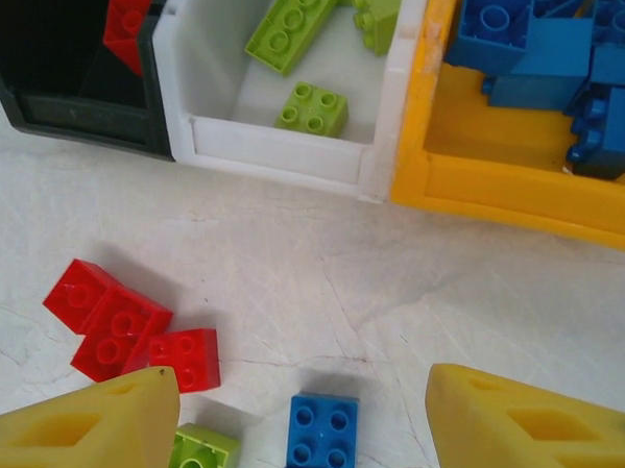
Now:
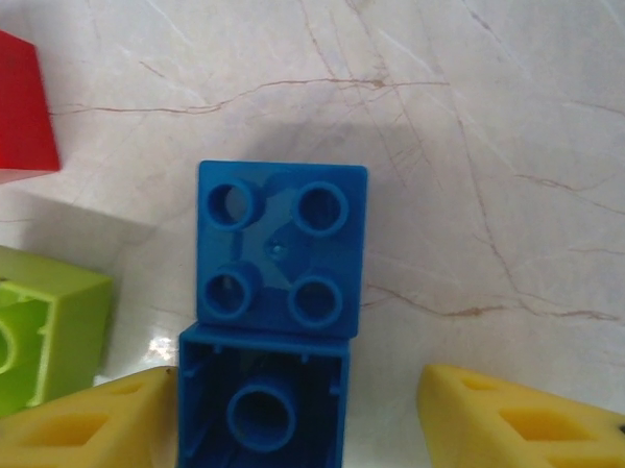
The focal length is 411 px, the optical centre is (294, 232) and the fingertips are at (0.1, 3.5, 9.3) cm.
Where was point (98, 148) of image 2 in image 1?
[240, 378]
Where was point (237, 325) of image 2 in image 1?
out of view
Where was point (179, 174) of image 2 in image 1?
[276, 393]
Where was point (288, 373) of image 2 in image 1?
out of view
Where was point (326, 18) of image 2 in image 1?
[342, 331]
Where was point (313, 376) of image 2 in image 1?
out of view
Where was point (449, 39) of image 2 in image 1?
[392, 345]
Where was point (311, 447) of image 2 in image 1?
out of view
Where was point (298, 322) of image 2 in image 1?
out of view
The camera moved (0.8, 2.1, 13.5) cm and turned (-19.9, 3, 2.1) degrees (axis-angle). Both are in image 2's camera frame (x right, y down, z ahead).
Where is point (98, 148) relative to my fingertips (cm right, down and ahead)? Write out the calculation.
Same point in image 1: (240, 378)
Lens distortion: small
With the camera's turn undone = (240, 378) rotated by (19.9, -3, -2.1) degrees = (224, 232)
Parallax in x = 224 - 98 = 126 px
Pixels from centre = 224 - 294 = -70 px
Depth = (focal length * move right - pixels from centre * move ahead) / parallax = (411 * 0.8 - (-70) * 13.5) / 126 = (328.8 - (-945)) / 126 = 1273.8 / 126 = 10.1 cm
Right of the camera = (x - centre x) * depth / focal length = (98 - 294) * 10.1 / 411 = -4.8 cm
Down from the camera = (y - centre y) * depth / focal length = (148 - 232) * 10.1 / 411 = -2.1 cm
Offset = (right, down, depth) - fingertips = (-4.8, -2.1, 10.1) - (0.1, 3.5, 9.3) = (-4.9, -5.6, 0.8) cm
Between the fingers? no
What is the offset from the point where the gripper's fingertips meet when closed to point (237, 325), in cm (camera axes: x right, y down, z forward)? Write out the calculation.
Same point in image 1: out of view, so can't triangulate
Depth by eye ≈ 7.7 cm
Right of the camera = (x - centre x) * depth / focal length = (237 - 294) * 7.7 / 411 = -1.1 cm
Down from the camera = (y - centre y) * depth / focal length = (325 - 232) * 7.7 / 411 = 1.7 cm
Offset = (right, down, depth) - fingertips = (-1.1, 1.7, 7.7) - (0.1, 3.5, 9.3) = (-1.2, -1.8, -1.6) cm
Between the fingers? no
